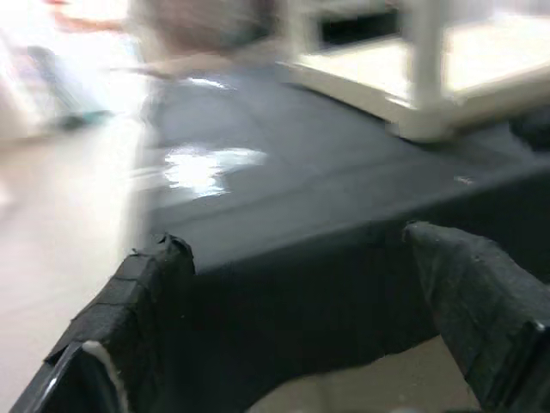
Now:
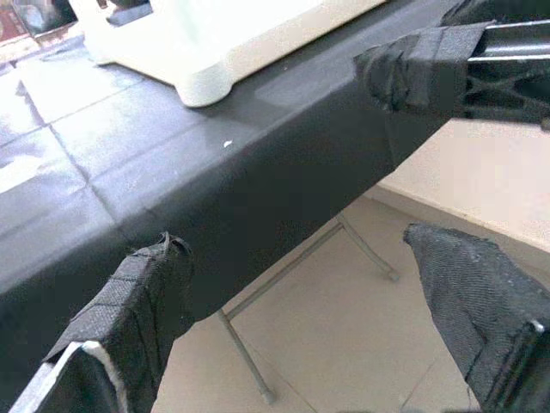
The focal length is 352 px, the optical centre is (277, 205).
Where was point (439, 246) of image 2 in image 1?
on the gripper
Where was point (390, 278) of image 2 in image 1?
hidden
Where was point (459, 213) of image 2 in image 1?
out of view
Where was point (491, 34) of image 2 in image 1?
moved
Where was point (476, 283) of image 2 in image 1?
on the gripper
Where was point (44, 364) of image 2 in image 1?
on the gripper
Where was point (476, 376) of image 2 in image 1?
on the gripper
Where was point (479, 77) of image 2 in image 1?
moved
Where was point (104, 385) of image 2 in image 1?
on the gripper
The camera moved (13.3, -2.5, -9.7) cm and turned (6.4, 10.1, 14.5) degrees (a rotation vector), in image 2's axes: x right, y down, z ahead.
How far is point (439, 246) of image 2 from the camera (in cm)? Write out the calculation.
Match in image 1: it moves with the camera, so can't triangulate
Estimated depth: about 8.7 cm
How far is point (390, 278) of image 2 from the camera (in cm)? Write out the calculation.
Match in image 1: hidden, so can't triangulate
Estimated depth: about 101.7 cm
